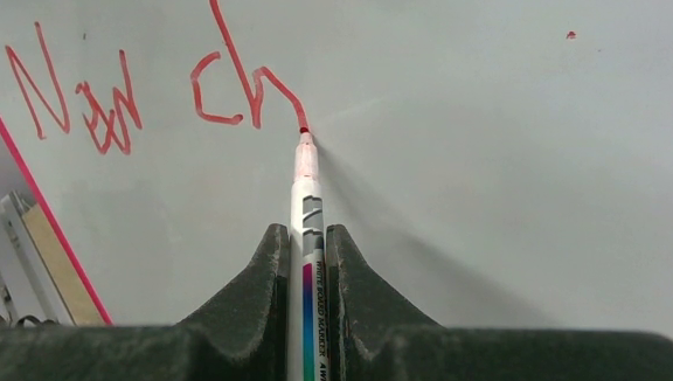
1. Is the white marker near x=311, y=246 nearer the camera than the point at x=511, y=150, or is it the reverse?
The white marker near x=311, y=246
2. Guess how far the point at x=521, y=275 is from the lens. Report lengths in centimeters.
19.0 cm
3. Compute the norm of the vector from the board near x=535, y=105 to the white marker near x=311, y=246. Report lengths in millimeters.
80 mm
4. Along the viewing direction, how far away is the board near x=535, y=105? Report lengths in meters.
0.155 m
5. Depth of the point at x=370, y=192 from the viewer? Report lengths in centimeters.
19.4 cm
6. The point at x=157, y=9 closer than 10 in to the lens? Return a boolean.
True
